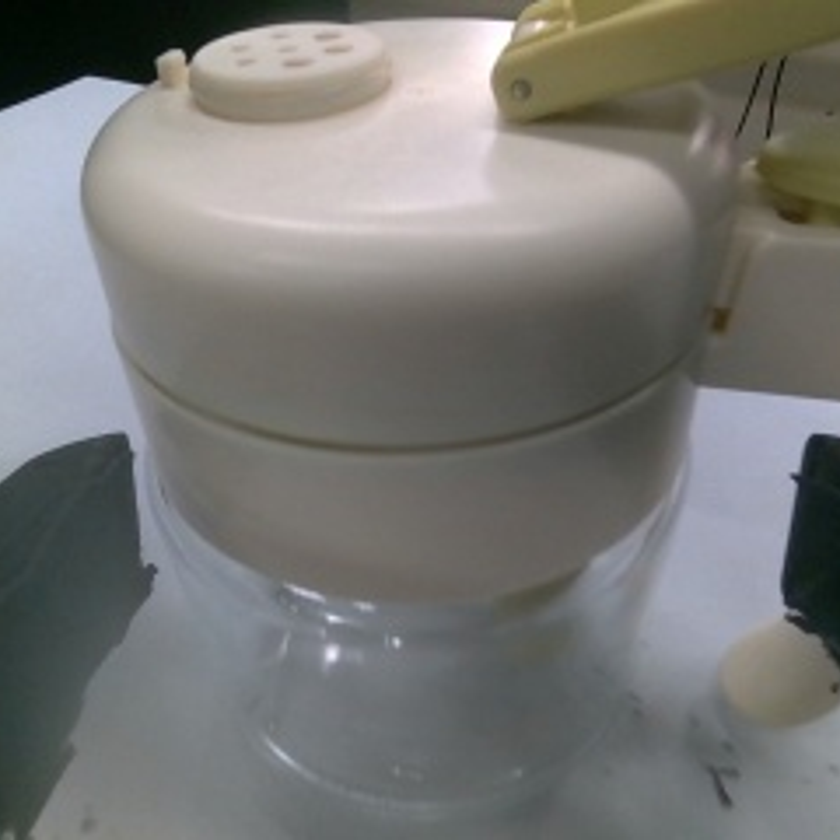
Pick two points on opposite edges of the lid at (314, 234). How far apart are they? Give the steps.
Physical span ≈ 6.4 cm
Edges: (92, 234), (722, 234)
Span in the image = 722 − 92 = 630 px
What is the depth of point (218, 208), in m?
0.069
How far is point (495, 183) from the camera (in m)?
0.064
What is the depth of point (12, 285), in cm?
28.9
